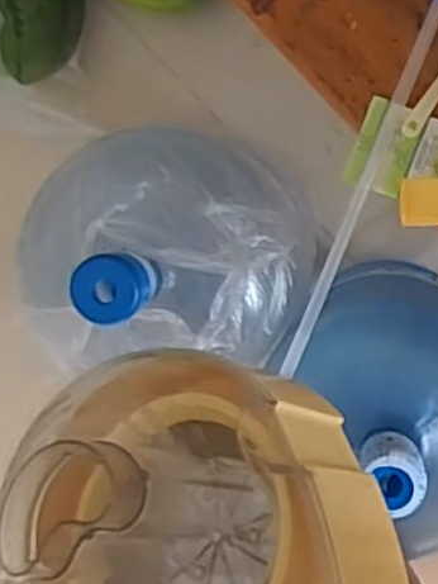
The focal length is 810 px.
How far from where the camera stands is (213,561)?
399 mm

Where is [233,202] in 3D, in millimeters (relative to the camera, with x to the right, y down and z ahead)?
(15, -82, 736)

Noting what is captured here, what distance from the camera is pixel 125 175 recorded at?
2.456 ft

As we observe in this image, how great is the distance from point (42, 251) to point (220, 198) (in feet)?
0.568

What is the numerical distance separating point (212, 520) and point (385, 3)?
36.4 cm

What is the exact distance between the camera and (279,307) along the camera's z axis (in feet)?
2.525

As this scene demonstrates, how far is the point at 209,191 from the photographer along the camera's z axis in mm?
733

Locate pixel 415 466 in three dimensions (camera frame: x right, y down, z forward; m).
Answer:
(0.158, 0.140, 0.636)

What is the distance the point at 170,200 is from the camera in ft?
2.368

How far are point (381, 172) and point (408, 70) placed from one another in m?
0.072

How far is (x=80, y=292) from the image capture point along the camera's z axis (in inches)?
26.02

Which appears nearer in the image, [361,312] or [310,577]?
[310,577]

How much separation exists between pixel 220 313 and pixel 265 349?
79 millimetres

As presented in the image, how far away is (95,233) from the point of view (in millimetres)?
729

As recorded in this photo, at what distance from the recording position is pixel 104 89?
1.110m

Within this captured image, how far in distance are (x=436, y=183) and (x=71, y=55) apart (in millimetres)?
703

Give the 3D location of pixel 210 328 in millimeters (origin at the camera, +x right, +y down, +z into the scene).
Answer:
(-5, 31, 709)

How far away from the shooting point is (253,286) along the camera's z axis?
745 mm

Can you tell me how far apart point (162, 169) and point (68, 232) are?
10.0 cm
